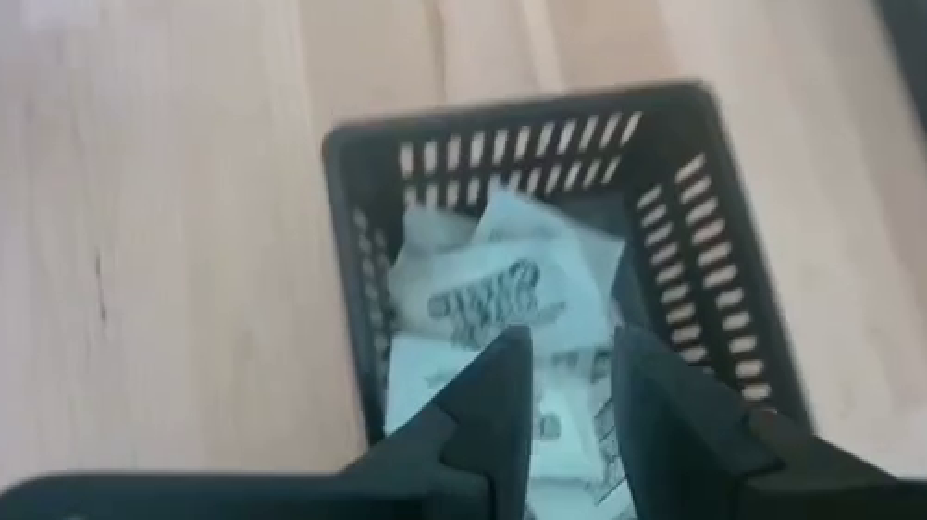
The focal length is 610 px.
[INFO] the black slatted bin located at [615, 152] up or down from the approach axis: up
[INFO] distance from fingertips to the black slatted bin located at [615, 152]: 10.8 centimeters
